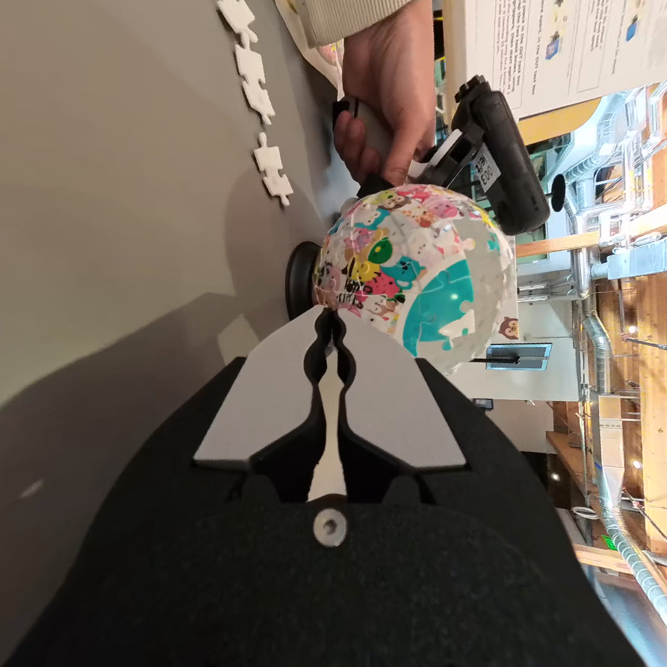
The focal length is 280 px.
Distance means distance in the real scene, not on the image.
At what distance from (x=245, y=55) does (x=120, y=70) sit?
8.9 centimetres

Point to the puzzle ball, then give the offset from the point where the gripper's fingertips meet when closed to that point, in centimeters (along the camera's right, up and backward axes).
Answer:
(396, 273), offset (3.1, 1.9, 0.6)

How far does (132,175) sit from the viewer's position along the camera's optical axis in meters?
0.10

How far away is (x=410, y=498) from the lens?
2.22 inches

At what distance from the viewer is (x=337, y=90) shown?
288 millimetres

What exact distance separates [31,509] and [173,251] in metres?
0.09

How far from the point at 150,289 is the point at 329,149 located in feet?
0.78

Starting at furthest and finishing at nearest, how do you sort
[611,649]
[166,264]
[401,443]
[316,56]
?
[316,56] > [166,264] > [401,443] > [611,649]

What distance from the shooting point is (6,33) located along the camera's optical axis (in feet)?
0.24

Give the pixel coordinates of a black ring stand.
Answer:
(297, 279)

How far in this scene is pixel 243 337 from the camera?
14.5 centimetres

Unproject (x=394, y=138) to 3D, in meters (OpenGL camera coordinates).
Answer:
(0.048, 0.154, -0.221)

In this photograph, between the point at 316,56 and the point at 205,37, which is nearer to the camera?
the point at 205,37

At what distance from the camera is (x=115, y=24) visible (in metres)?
0.10

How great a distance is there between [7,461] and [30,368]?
0.02m

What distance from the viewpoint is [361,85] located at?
9.05 inches

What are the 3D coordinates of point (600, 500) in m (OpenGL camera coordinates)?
(4.137, -2.592, -4.336)

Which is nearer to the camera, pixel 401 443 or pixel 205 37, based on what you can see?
pixel 401 443

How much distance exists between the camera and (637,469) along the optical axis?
4.24 m
